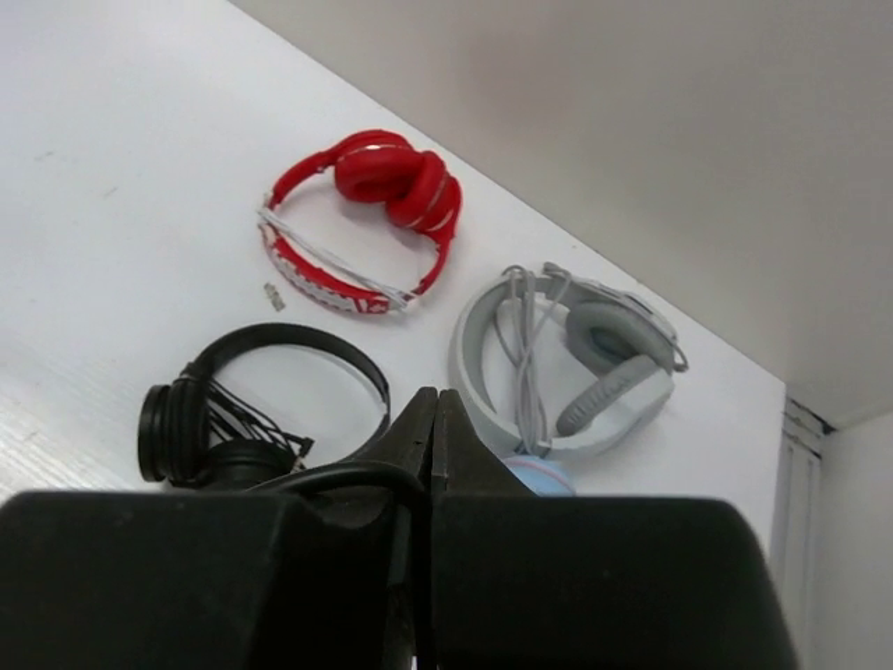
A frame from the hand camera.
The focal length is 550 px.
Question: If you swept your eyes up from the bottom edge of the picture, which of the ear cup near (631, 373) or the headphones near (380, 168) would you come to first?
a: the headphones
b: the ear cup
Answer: b: the ear cup

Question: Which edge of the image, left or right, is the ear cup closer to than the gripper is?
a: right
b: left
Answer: a: right

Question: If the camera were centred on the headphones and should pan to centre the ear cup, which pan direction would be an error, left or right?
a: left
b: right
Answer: a: left

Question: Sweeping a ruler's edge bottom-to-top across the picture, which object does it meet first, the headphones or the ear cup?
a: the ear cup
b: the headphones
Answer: a: the ear cup

